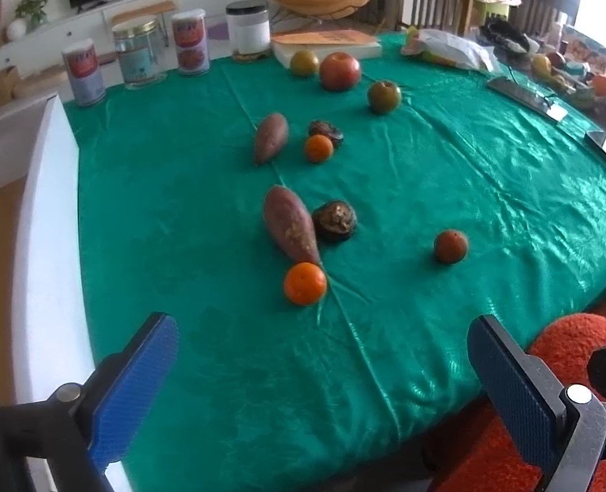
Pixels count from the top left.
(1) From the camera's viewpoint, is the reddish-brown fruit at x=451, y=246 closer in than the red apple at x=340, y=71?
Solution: yes
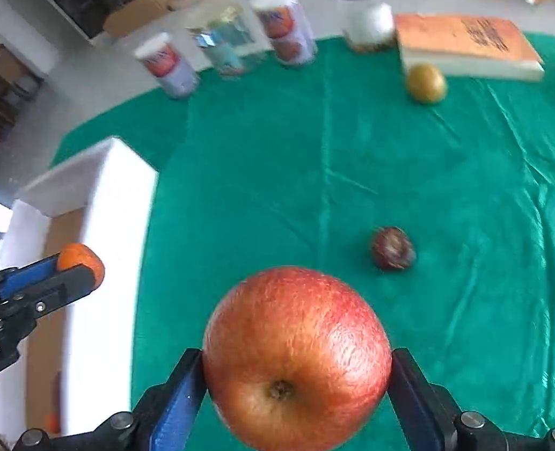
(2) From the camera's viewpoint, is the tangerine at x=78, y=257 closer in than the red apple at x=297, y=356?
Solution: no
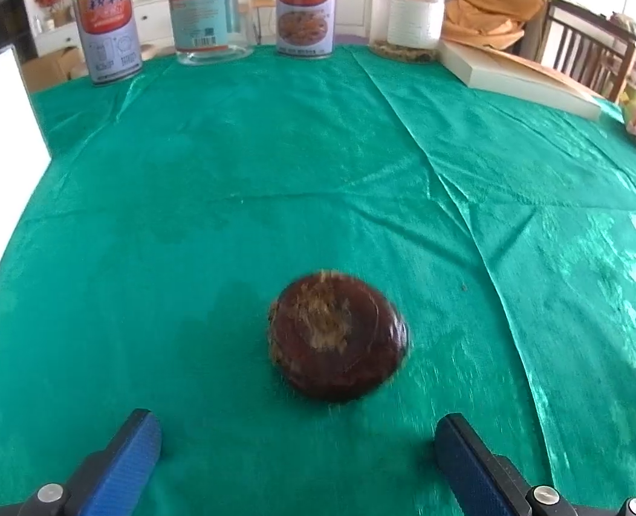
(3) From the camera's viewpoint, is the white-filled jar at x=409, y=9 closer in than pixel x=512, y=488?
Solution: no
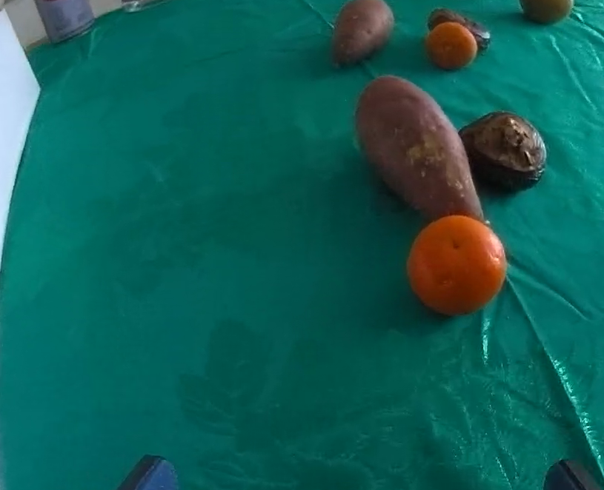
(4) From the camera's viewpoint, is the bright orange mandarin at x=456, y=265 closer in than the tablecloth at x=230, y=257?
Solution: yes
